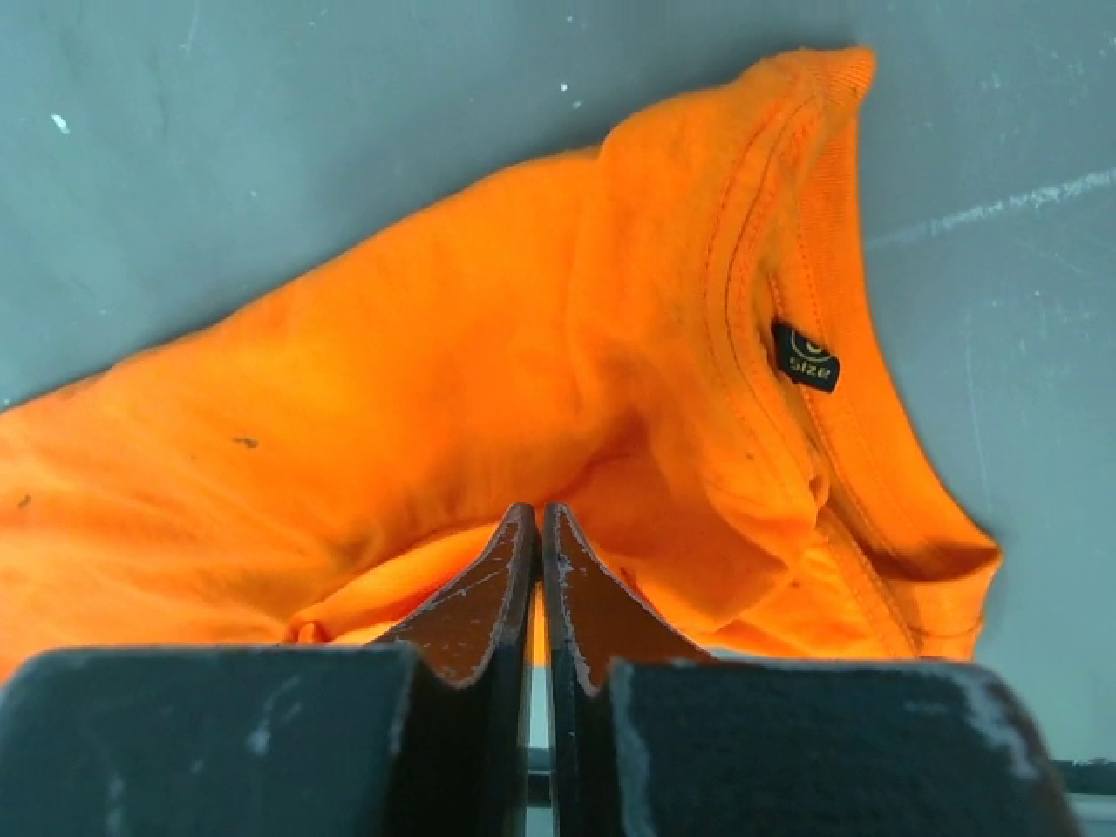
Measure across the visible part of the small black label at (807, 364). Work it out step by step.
True size ≈ 1.7 cm
Endpoints: (776, 344), (835, 381)
Size in the image = sqrt((835 - 776)^2 + (381 - 344)^2) = 70 px
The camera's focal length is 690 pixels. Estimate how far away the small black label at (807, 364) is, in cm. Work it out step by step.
Depth = focal length * true size / size in the image = 690 * 1.7 / 70 = 16.8 cm
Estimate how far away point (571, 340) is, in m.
0.167
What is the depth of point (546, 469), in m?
0.196
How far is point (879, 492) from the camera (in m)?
0.189
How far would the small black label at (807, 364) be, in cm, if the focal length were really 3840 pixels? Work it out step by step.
Depth = focal length * true size / size in the image = 3840 * 1.7 / 70 = 93.3 cm
